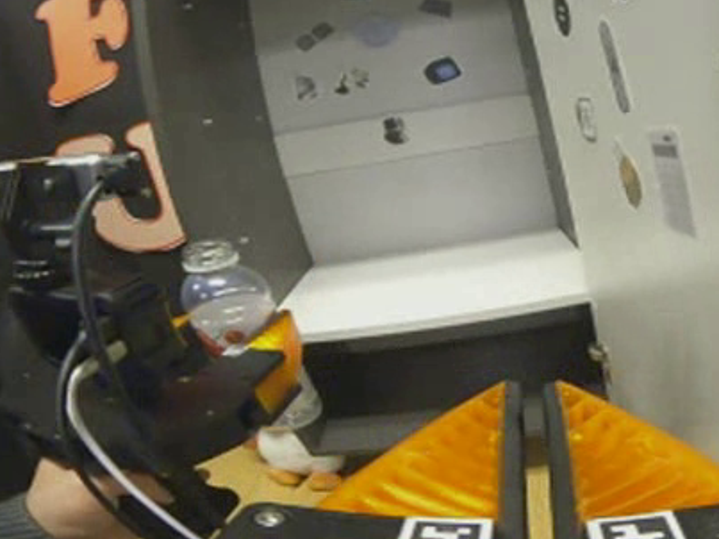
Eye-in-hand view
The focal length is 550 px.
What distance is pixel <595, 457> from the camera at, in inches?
roughly 4.0 inches
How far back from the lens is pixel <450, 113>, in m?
roughly 0.798 meters
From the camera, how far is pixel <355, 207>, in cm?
roughly 86.6 centimeters
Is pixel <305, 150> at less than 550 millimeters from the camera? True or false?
false
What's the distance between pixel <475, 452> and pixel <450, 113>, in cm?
roughly 76.5 centimeters
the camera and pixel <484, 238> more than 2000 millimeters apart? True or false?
false
